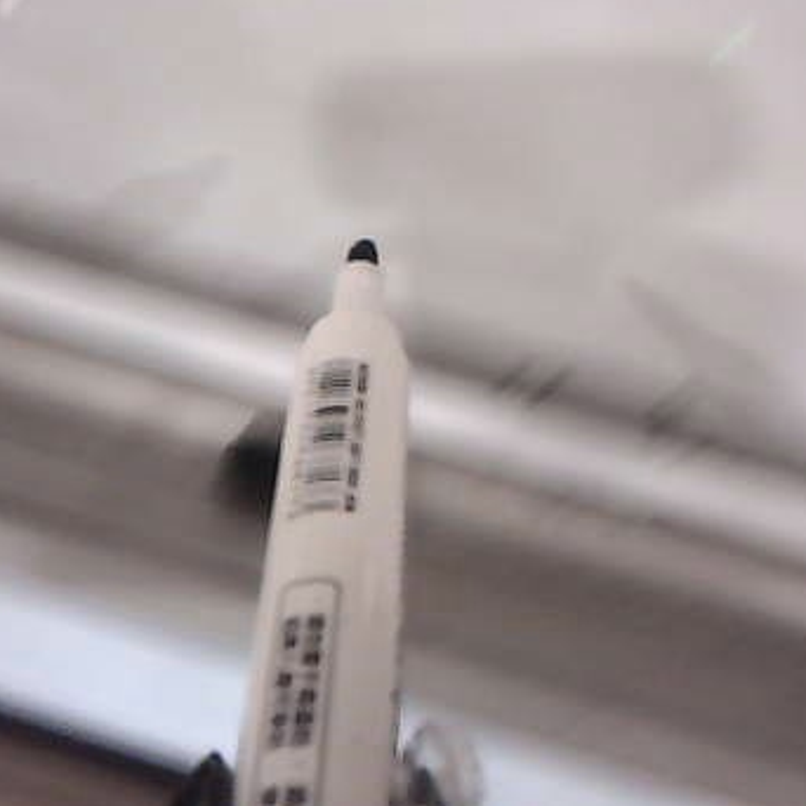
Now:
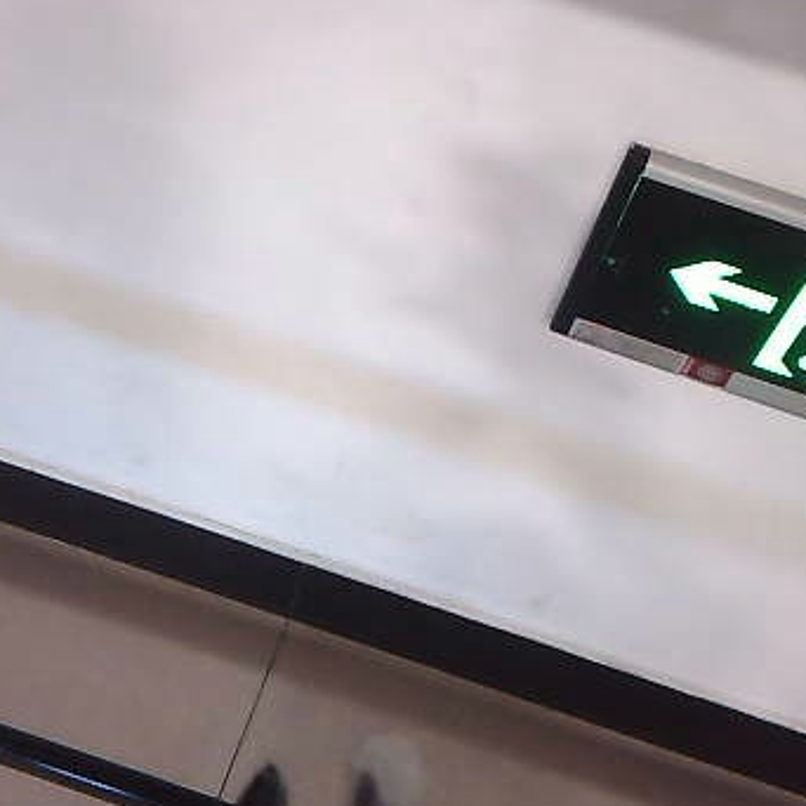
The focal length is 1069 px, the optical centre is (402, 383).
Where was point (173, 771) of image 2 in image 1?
out of view
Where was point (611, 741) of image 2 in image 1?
out of view
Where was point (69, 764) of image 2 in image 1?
out of view
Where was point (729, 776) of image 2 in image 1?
out of view
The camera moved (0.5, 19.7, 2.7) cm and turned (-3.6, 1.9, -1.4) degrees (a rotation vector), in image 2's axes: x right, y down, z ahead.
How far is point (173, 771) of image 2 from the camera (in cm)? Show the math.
In image 1: out of view, so can't triangulate
Depth by eye ~ 104.3 cm
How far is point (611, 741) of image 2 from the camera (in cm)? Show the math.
In image 1: out of view, so can't triangulate
Depth by eye ~ 115.3 cm
